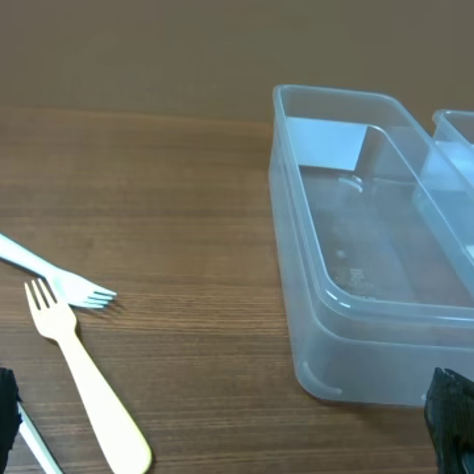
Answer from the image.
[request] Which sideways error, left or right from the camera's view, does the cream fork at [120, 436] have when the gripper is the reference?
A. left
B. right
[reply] A. left
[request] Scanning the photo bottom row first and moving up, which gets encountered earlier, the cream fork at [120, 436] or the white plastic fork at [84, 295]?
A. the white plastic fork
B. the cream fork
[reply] B. the cream fork
